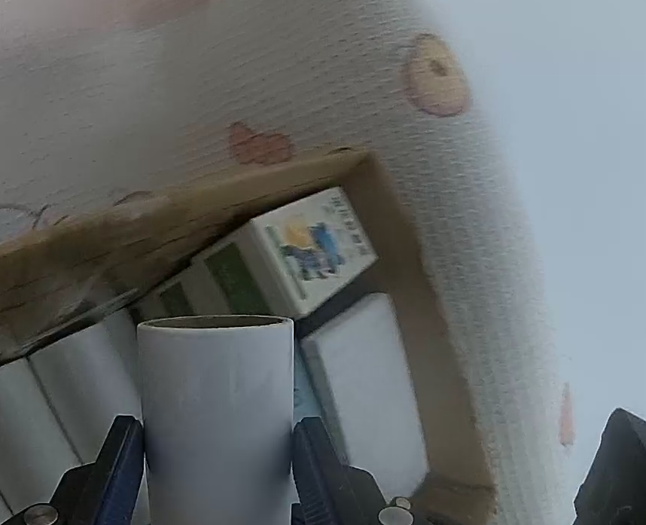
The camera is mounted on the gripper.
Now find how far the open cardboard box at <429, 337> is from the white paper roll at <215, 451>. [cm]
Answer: 20.5 cm.
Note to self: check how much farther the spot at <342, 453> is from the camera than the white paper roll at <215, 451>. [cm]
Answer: 13.8 cm.
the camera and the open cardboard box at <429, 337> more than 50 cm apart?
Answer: No.
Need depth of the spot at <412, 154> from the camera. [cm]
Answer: 29.3 cm.
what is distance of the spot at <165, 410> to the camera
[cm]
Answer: 10.5 cm.
